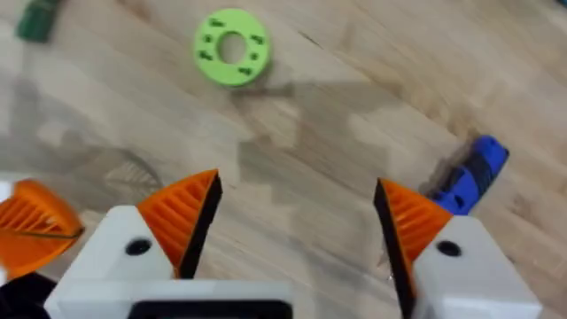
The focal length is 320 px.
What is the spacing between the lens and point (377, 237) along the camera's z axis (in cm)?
44.9

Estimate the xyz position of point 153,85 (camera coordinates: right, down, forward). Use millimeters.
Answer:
(-168, -87, 406)

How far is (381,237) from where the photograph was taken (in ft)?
1.474

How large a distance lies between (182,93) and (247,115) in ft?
0.284

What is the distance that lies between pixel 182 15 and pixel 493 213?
1.595ft

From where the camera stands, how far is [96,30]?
1.290 feet

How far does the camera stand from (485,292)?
0.102 meters

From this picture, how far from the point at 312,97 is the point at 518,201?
320 mm

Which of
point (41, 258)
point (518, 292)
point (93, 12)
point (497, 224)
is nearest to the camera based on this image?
point (518, 292)

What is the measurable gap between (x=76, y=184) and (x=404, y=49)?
0.458m

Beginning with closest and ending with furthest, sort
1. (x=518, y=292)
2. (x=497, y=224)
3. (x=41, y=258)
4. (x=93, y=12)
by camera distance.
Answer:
(x=518, y=292)
(x=41, y=258)
(x=93, y=12)
(x=497, y=224)

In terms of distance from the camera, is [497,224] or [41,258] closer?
[41,258]

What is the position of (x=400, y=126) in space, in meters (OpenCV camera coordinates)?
(0.149, -0.038, 0.425)

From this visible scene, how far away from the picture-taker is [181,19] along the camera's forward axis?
1.296 feet

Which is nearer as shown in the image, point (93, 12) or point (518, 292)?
point (518, 292)

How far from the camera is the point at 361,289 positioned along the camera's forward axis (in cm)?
46.1

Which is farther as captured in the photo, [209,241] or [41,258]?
[209,241]

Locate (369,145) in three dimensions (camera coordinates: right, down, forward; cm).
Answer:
(10.9, -1.2, 42.8)

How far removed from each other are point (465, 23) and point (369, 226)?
289 millimetres

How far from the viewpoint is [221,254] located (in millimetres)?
446

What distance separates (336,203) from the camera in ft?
1.441

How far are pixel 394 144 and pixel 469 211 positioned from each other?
0.143m

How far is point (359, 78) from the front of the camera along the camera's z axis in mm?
413
